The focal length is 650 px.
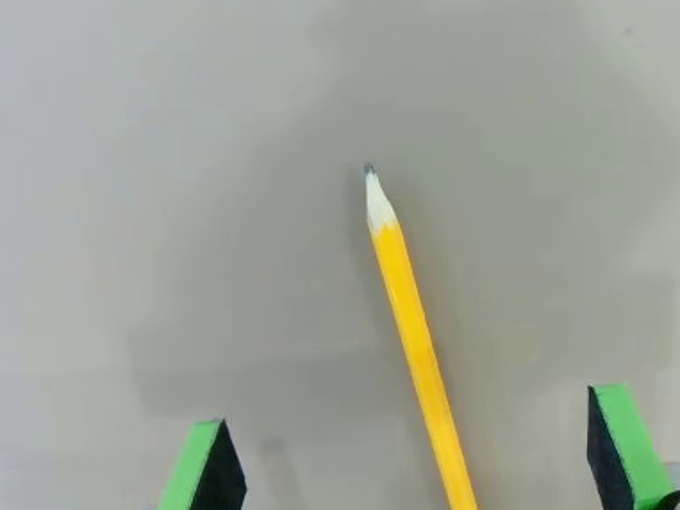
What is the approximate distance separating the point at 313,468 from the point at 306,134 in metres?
0.102

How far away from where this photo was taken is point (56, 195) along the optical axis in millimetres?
175

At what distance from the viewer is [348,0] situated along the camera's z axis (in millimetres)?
149

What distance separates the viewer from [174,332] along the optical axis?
0.185 meters

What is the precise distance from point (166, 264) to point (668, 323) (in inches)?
5.61

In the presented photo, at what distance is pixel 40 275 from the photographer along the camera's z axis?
185mm

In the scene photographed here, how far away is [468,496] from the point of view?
184 mm

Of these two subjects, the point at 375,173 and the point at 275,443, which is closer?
the point at 375,173

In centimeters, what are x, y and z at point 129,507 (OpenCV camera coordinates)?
(-7.7, 9.0, 21.2)

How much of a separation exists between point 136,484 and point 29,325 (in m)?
0.065

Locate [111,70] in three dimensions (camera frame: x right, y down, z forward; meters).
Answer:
(-0.062, -0.049, 0.162)

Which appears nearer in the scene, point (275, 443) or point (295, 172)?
point (295, 172)

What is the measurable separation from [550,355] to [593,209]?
0.044 m

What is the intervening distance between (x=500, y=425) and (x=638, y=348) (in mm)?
46

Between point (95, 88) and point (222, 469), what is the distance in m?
0.104

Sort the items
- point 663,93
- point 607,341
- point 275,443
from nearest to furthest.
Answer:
point 663,93 → point 607,341 → point 275,443

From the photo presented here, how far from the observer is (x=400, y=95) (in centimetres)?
15.5

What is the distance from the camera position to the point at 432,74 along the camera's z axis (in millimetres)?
152

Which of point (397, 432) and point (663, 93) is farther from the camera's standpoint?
point (397, 432)

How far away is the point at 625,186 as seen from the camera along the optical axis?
15.5cm

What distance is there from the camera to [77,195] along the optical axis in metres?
0.174

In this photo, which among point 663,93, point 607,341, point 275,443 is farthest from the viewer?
point 275,443

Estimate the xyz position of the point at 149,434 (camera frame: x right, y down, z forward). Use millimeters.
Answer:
(-62, 58, 199)
